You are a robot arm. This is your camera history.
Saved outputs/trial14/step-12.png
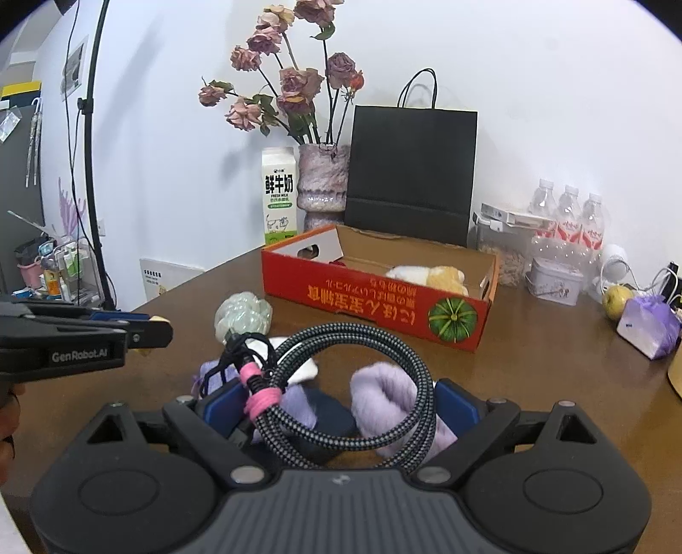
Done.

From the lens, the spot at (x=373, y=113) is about 541 mm away.
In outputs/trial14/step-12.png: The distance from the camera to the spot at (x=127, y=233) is 1126 mm.
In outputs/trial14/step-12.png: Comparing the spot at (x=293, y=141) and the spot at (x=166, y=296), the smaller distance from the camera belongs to the spot at (x=166, y=296).
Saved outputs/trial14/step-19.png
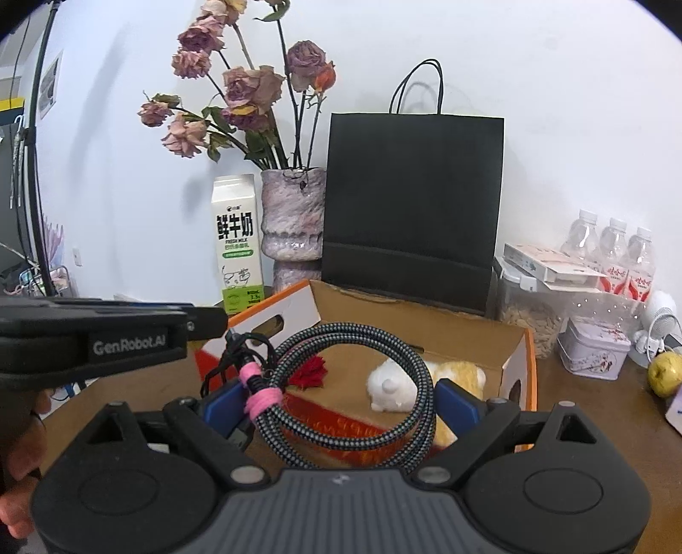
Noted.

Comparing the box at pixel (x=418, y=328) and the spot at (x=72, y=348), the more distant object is the box at pixel (x=418, y=328).
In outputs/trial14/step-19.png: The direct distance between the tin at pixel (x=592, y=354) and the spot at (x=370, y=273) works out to 355 mm.
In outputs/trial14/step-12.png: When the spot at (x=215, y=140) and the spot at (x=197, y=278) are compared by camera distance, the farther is the spot at (x=215, y=140).
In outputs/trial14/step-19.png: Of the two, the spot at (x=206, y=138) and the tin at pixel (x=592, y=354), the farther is the spot at (x=206, y=138).
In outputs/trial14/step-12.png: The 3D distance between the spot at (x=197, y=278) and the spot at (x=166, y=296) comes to 89 mm.
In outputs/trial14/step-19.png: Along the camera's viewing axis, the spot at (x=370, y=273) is 466 mm out.
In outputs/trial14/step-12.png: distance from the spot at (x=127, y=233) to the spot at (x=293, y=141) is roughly 914 mm
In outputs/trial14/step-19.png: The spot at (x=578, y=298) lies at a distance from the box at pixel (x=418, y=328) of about 273 mm.
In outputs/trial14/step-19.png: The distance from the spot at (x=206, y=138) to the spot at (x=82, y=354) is 467 mm.
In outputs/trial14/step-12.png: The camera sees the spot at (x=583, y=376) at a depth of 307 mm.
